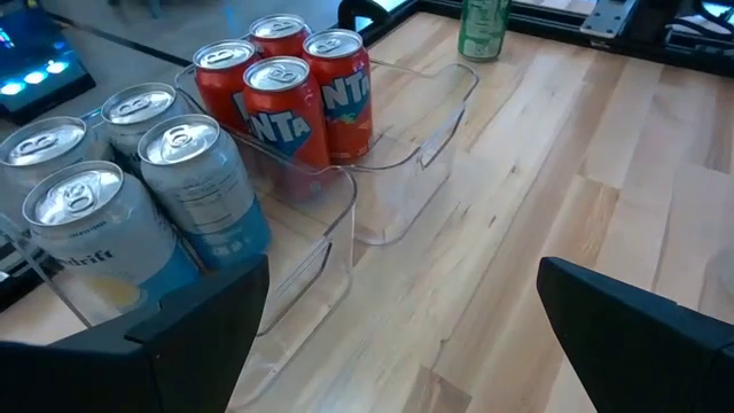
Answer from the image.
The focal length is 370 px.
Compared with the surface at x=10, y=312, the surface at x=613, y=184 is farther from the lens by 66 mm.
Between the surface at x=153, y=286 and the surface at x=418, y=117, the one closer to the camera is the surface at x=153, y=286.
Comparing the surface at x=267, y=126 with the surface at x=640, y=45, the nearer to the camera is the surface at x=267, y=126.
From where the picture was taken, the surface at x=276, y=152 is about 313 mm away.
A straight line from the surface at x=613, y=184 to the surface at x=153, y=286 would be 432 mm long.
